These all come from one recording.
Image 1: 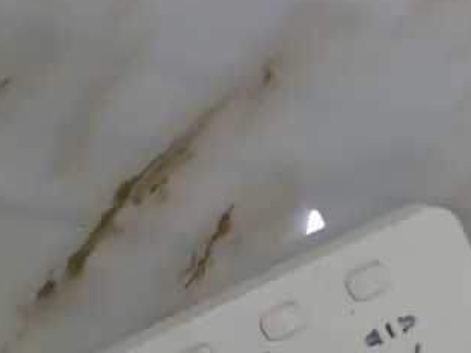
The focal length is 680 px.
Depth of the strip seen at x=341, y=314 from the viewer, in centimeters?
30.7 cm.
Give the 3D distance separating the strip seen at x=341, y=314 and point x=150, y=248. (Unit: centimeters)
9.2 cm.
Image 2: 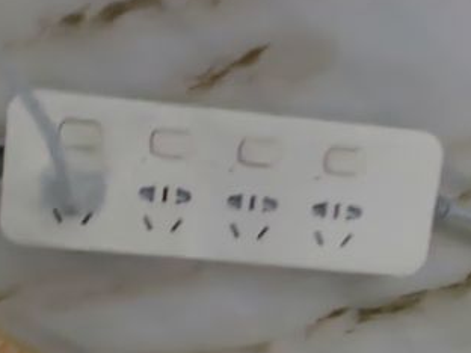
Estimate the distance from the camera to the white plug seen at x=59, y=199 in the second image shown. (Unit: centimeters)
31.2 cm.
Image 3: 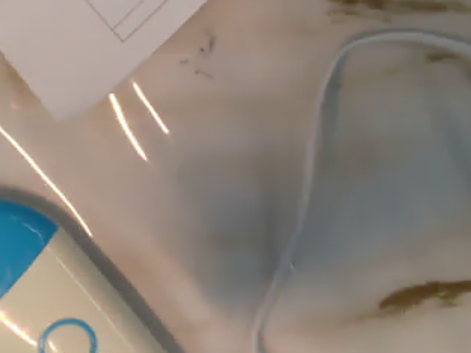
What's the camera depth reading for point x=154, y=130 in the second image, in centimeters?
31.4 cm.
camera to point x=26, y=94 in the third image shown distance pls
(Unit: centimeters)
31.3 cm.
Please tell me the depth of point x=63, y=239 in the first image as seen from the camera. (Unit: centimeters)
31.2 cm.
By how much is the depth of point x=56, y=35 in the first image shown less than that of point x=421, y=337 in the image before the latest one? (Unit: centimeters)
7.8 cm.
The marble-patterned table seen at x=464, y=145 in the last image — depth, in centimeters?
33.9 cm.
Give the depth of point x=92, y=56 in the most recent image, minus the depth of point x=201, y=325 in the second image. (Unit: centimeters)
-6.0 cm.
